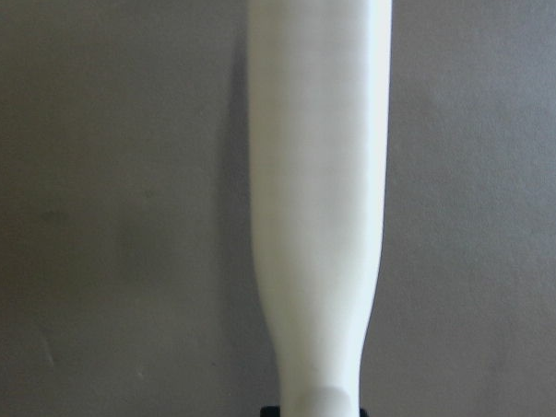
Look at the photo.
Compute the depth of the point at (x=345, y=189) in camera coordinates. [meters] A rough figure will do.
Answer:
I'd estimate 0.11 m.
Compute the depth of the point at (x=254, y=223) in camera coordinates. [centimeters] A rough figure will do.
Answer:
The camera is 12 cm from the point at (x=254, y=223).
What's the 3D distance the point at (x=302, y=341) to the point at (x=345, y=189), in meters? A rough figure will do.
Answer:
Approximately 0.04 m.
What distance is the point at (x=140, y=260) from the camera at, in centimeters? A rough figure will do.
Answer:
Maybe 21 cm.
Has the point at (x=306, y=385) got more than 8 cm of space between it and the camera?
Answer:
Yes.
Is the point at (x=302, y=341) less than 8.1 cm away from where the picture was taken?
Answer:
No.
